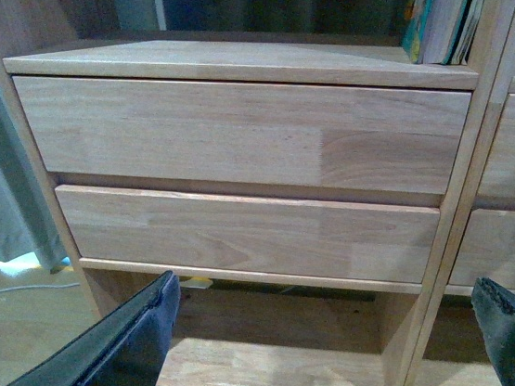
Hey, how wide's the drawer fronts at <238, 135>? 4.9 inches.
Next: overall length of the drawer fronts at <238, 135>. 21.4 inches.
